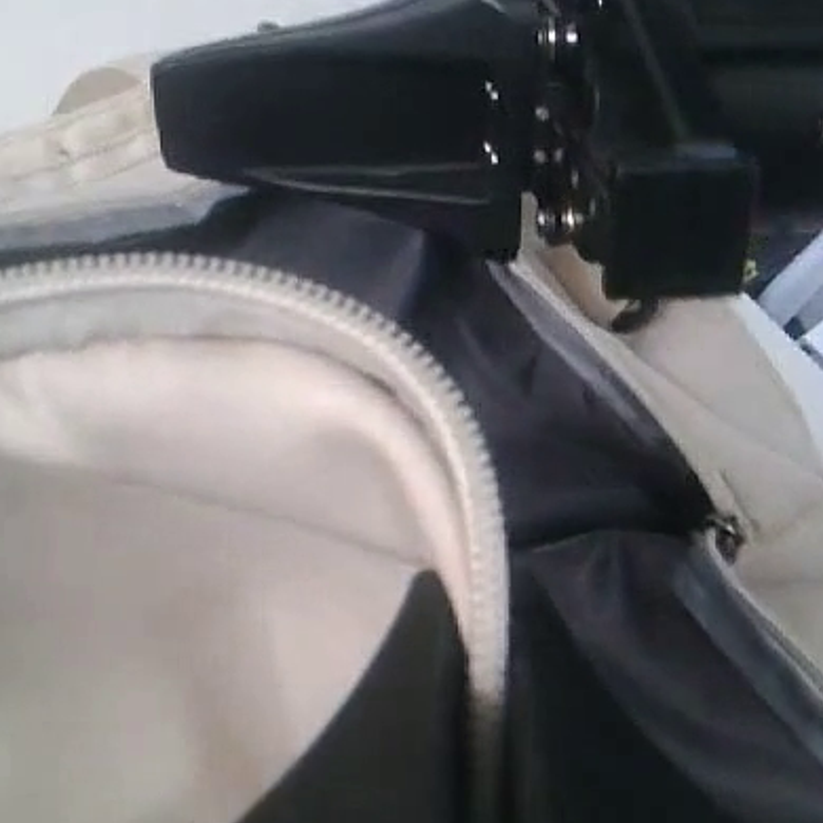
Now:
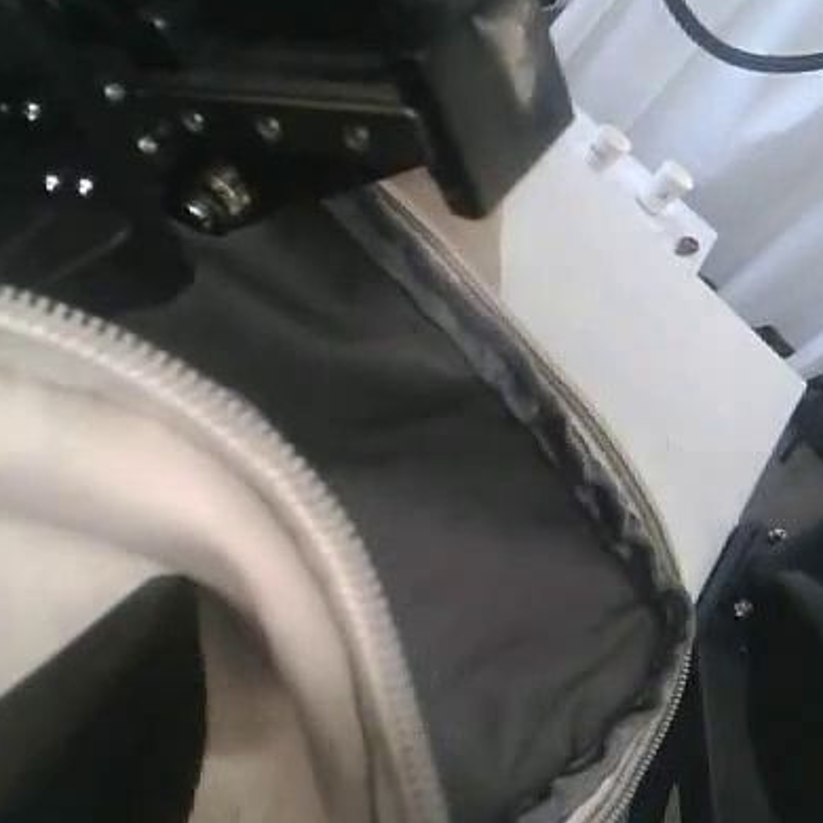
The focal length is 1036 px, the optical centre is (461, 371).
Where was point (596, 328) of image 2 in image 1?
out of view
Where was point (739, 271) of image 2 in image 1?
out of view
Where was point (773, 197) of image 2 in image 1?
out of view
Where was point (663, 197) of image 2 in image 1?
out of view
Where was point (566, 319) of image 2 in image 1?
out of view
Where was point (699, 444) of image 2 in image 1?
out of view
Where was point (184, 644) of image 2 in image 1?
on the gripper
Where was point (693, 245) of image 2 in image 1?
out of view
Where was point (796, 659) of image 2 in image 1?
on the gripper
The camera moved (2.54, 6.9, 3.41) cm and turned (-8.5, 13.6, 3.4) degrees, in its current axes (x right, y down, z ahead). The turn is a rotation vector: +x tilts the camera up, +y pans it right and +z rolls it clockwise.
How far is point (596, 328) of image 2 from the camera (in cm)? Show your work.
In image 1: out of view, so can't triangulate
Estimated depth ~ 64.0 cm
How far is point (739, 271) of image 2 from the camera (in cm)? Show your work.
In image 1: out of view, so can't triangulate
Estimated depth ~ 240.0 cm
